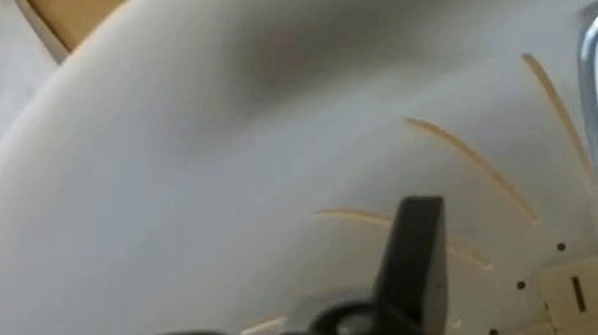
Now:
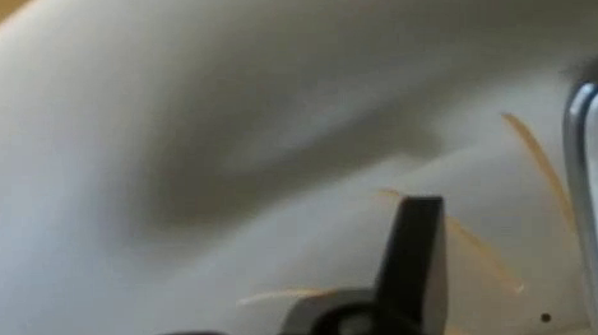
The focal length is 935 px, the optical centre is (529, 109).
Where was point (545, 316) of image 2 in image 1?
[560, 245]
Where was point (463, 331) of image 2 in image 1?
[490, 258]
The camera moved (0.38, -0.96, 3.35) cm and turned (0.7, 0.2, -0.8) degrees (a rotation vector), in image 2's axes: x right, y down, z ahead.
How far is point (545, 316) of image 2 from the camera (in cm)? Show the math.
In image 1: (560, 245)
Lens distortion: small
Corrected for the turn = (560, 245) rotated by (-0.7, -0.2, 0.8) degrees = (555, 257)
Parallax in y = 257 − 316 = -59 px
Pixels from centre = 257 − 109 = 148 px
Depth = (focal length × move down − pixels from centre × move ahead) / parallax = (935 × (-0.96) − 148 × 3.35) / (-59) = (-897.6 − 495.8) / (-59) = -1393.4 / (-59) = 23.6 cm
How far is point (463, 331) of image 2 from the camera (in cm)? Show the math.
In image 1: (490, 258)
Lens distortion: small
Corrected for the turn = (490, 258) rotated by (-0.7, -0.2, 0.8) degrees = (484, 269)
Parallax in y = 269 − 331 = -62 px
Pixels from centre = 269 − 109 = 160 px
Depth = (focal length × move down − pixels from centre × move ahead) / parallax = (935 × (-0.96) − 160 × 3.35) / (-62) = (-897.6 − 536) / (-62) = -1433.6 / (-62) = 23.1 cm
